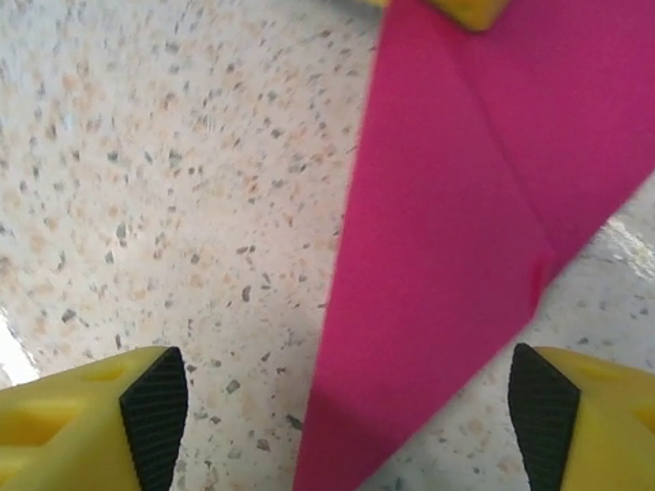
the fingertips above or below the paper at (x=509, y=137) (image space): below
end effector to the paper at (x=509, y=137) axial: 0.065 metres
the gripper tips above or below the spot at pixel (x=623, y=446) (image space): above
